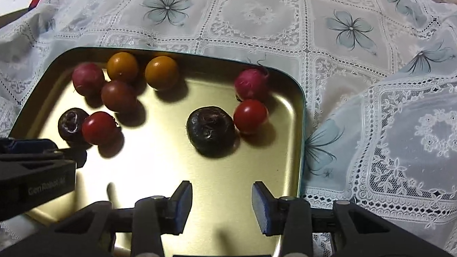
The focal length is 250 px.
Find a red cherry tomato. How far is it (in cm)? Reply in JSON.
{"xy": [251, 113], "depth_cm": 23.1}
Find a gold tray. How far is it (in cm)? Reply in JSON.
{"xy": [157, 157], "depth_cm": 24.3}
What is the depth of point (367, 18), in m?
0.316
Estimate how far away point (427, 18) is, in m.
0.309
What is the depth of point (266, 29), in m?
0.312
